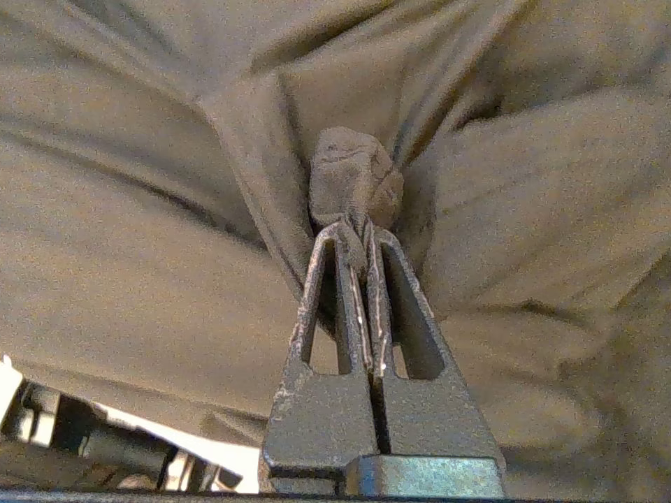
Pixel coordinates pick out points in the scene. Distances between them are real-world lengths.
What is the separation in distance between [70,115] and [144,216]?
0.066 metres

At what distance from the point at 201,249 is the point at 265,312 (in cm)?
4.3

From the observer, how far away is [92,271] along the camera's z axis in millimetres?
218

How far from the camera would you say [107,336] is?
0.217m

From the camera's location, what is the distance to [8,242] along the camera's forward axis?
218mm

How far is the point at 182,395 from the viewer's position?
0.702ft

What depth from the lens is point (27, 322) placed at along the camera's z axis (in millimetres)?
220

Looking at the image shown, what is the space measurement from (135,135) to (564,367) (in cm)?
22.4

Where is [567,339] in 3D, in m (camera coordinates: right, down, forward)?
(0.093, 0.035, 0.183)

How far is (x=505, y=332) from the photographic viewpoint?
182 millimetres

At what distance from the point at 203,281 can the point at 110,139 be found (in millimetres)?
87

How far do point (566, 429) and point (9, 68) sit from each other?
0.305m

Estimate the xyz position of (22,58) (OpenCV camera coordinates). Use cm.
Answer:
(-16.0, -9.9, 22.1)

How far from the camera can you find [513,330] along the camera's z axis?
183mm

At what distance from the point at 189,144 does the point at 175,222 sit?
4.1 cm

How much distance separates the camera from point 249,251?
0.210 meters

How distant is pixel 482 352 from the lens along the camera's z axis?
183 millimetres

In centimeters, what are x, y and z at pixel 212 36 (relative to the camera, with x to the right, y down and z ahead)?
(-6.0, -10.5, 21.7)
